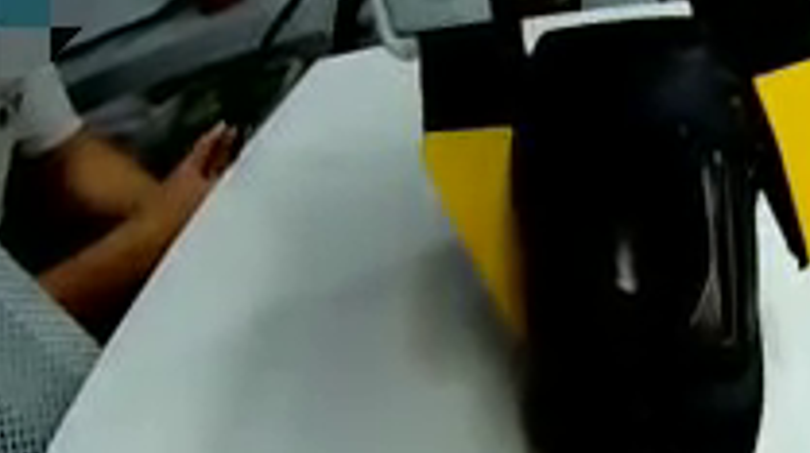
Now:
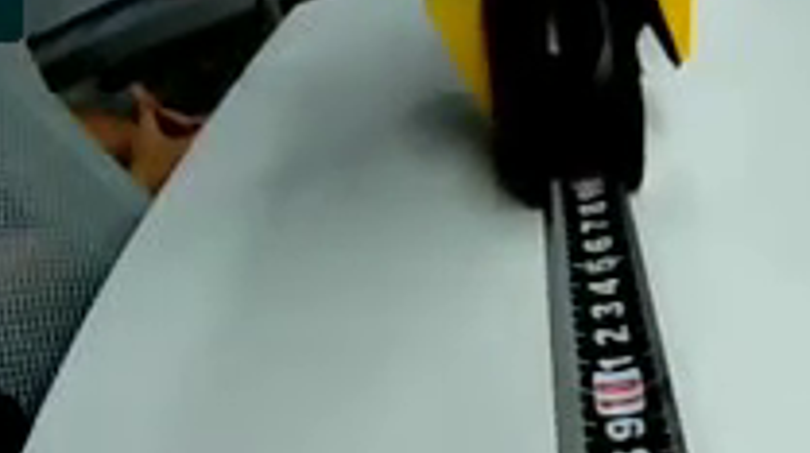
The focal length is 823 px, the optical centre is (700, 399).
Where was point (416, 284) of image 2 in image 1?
out of view
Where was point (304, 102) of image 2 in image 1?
[289, 226]
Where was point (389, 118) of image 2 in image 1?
[389, 275]
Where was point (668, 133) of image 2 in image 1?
[774, 364]
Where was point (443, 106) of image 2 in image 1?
[462, 263]
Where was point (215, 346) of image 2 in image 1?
out of view
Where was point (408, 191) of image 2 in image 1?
[401, 428]
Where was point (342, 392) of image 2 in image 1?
out of view
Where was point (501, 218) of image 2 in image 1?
out of view
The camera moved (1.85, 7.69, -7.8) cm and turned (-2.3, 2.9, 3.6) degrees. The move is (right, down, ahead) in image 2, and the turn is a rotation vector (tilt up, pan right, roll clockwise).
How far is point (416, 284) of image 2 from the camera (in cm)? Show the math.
Same point in image 1: out of view, so can't triangulate
Depth ≈ 22.8 cm
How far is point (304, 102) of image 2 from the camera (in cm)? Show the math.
Same point in image 1: (289, 226)
Lens distortion: too large to triangulate
Depth ≈ 34.0 cm
